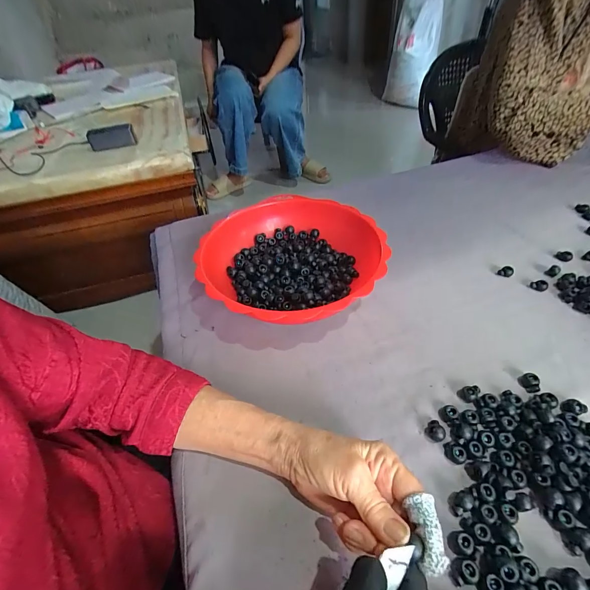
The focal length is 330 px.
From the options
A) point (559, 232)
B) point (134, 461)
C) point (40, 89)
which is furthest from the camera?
point (40, 89)

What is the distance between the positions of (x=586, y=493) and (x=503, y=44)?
844 mm

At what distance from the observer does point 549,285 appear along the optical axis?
448 mm

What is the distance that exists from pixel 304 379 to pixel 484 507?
19.2 cm

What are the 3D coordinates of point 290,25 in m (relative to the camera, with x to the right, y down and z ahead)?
(-0.023, -1.282, 1.555)

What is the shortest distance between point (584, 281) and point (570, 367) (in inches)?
6.11

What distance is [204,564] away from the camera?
0.844 feet

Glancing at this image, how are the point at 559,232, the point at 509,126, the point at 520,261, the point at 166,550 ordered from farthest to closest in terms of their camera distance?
1. the point at 509,126
2. the point at 559,232
3. the point at 520,261
4. the point at 166,550

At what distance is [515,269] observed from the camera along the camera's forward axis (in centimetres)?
47.0

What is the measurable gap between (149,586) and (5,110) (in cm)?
158.6

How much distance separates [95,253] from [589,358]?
130.5 cm

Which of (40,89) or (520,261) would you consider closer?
(520,261)

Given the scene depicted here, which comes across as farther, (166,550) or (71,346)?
(166,550)

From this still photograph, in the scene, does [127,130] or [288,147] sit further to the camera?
[288,147]

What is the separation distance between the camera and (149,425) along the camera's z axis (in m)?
0.299

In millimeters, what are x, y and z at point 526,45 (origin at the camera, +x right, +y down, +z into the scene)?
(447, -482, 633)

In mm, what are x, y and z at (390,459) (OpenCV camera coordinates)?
(73, 126, 249)

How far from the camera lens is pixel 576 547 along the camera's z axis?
0.819ft

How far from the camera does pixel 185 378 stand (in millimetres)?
324

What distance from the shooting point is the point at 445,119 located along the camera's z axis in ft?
3.296

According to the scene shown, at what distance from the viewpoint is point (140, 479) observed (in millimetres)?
379

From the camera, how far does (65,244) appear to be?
110.7 cm

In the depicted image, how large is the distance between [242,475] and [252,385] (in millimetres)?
93
